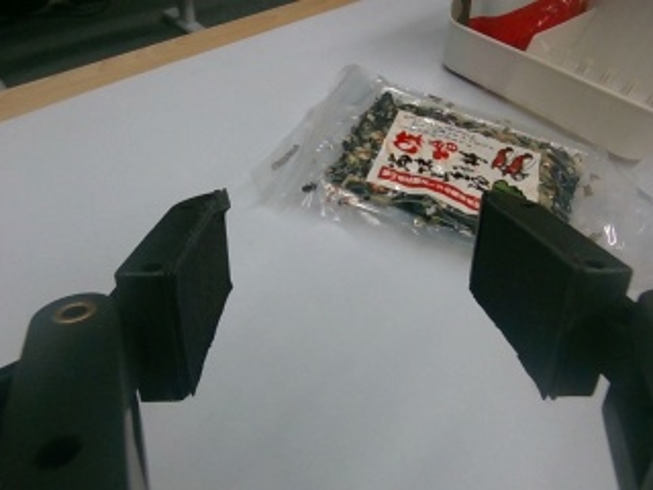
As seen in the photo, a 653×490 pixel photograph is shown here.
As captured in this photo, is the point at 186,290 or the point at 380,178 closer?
the point at 186,290

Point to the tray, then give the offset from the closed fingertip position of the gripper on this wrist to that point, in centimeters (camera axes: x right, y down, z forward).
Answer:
(607, 96), offset (21.7, -12.6, 24.3)

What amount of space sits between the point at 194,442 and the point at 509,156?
299 mm

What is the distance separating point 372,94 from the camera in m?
0.387

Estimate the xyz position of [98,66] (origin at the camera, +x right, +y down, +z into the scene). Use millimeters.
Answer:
(-217, -170, 416)

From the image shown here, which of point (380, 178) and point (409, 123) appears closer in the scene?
point (380, 178)

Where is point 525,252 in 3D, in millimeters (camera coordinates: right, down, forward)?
(39, 1, 88)

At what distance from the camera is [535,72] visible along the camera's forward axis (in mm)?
386

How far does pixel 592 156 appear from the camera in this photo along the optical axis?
0.368m

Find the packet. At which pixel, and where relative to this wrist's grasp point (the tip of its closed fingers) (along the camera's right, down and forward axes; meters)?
(447, 170), offset (0.080, -0.061, 0.214)

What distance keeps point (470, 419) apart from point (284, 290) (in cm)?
12.2

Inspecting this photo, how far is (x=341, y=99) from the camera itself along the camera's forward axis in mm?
379

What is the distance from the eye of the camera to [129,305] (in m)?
0.074

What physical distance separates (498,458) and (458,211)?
0.152 metres

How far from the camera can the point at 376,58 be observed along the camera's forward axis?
0.458m

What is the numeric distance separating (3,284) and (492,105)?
0.414 metres

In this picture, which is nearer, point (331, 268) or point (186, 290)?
point (186, 290)

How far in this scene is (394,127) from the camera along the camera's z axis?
35.6 cm

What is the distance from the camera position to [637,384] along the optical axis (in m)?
0.066
